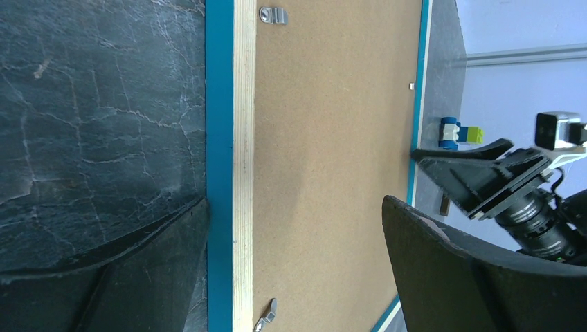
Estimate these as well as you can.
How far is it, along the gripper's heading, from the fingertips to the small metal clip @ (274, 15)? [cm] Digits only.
8.7
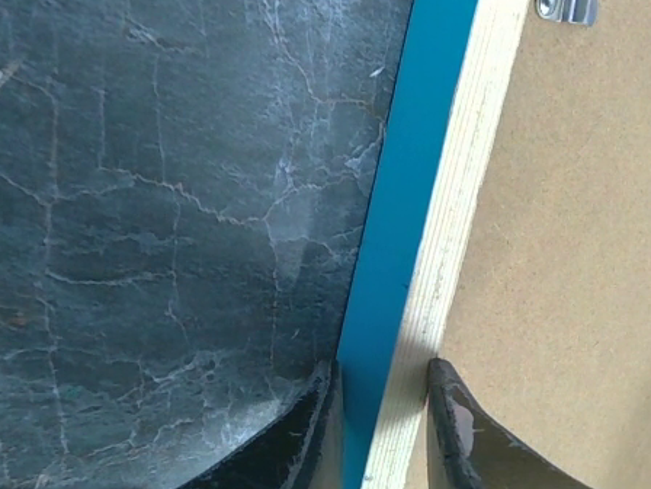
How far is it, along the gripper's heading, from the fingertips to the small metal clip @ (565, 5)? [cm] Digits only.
6.8
